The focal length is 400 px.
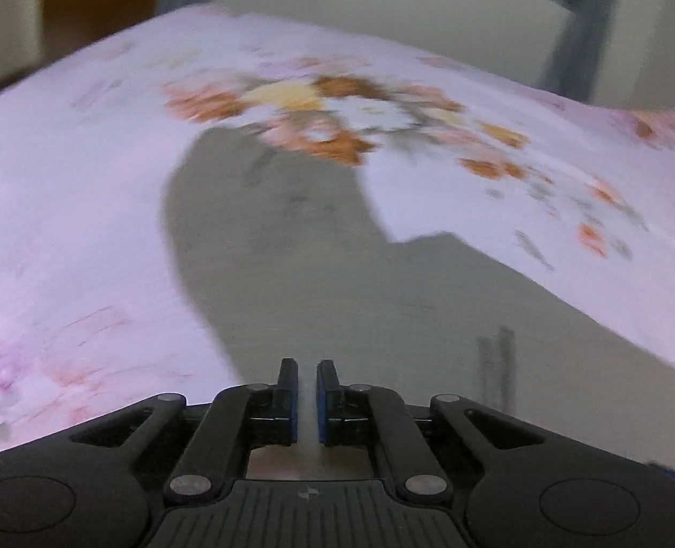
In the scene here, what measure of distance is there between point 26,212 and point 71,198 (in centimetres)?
4.8

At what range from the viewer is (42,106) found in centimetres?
41.4

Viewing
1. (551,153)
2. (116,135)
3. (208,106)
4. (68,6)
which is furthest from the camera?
(68,6)

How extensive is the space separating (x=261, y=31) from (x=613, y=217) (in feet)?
2.91

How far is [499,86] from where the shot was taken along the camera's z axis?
93.3 cm

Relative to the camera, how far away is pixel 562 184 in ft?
1.80

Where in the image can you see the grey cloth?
(362,309)

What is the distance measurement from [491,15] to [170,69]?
5.173ft

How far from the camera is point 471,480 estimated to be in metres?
0.07

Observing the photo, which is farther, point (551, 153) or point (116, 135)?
point (551, 153)

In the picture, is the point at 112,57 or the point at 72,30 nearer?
the point at 112,57

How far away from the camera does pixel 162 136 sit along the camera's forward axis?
407 millimetres

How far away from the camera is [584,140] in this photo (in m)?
0.77

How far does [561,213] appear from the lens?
477 mm

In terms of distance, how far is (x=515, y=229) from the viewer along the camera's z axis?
414 millimetres

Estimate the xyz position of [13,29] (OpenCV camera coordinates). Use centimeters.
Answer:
(-178.0, -138.4, 135.6)

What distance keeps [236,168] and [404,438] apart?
13.60 inches

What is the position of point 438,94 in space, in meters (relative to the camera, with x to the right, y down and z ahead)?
(0.206, -0.358, 0.730)
